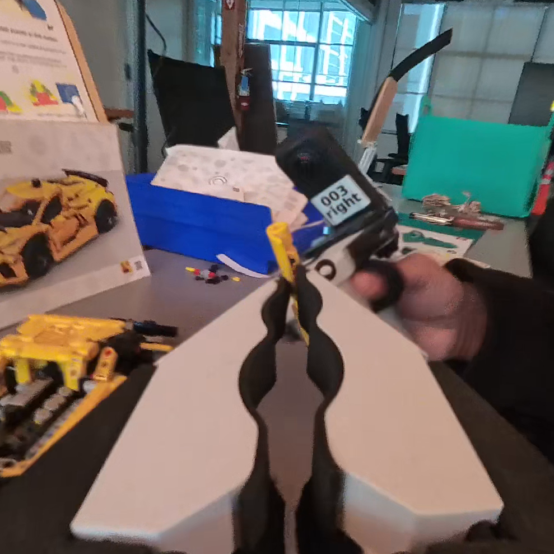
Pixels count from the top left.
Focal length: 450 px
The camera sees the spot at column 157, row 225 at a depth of seven hundred twenty-six millimetres.
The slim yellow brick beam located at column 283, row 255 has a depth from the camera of one hundred forty-one millimetres.
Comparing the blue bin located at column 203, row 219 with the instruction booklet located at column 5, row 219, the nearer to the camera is the instruction booklet.
